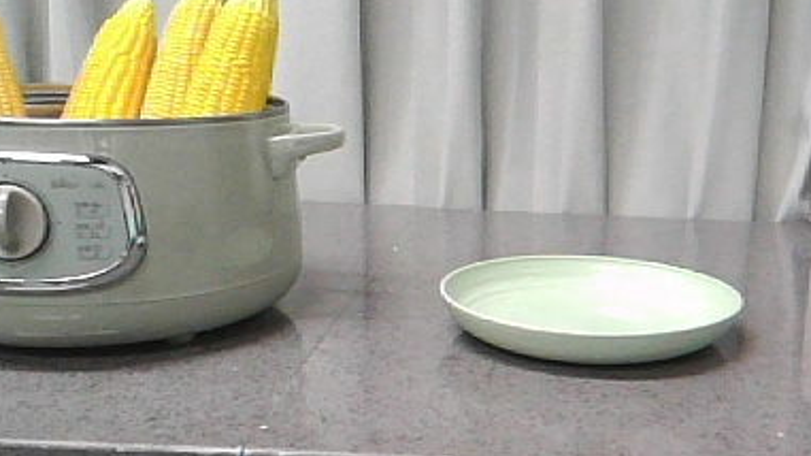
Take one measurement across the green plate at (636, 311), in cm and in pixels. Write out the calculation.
Physical size ≈ 18.0 cm
Endpoints: (450, 311), (743, 311)
Size in pixels = 743 - 450 = 293 px
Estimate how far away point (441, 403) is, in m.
0.565
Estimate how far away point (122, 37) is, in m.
0.723
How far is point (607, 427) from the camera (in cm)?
54.3
